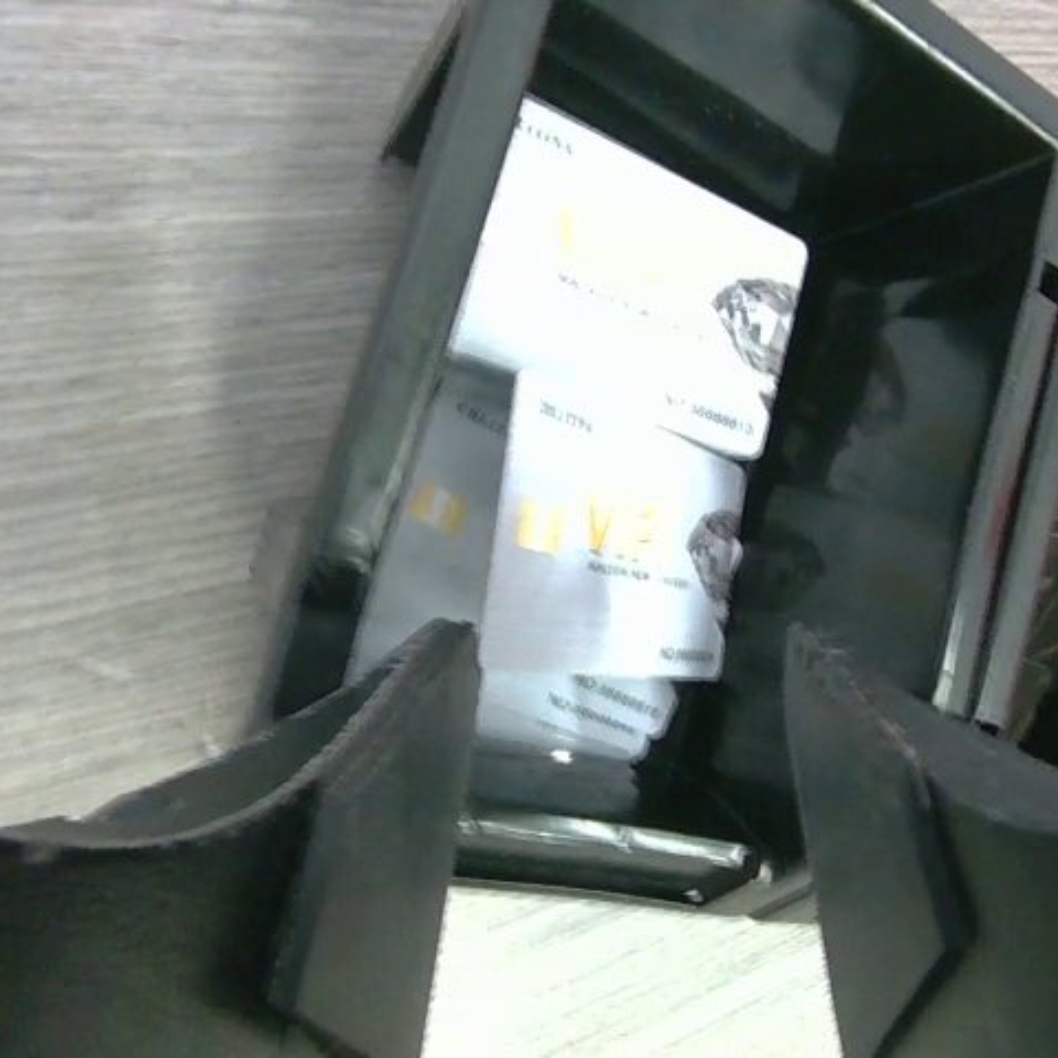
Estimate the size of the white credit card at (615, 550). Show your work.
True span ≈ 6.3 cm
Endpoints: (598, 675), (637, 402)
Span in the image = √((637 − 598)² + (675 − 402)²) = 276 px
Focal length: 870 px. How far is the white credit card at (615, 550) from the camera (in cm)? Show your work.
Depth = focal length × true span / span in the image = 870 × 6.3 / 276 = 19.9 cm
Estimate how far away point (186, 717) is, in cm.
17.2
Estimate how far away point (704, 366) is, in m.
0.197
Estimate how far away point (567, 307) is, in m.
0.182
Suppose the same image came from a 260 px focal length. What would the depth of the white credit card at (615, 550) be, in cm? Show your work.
Depth = focal length × true span / span in the image = 260 × 6.3 / 276 = 5.9 cm
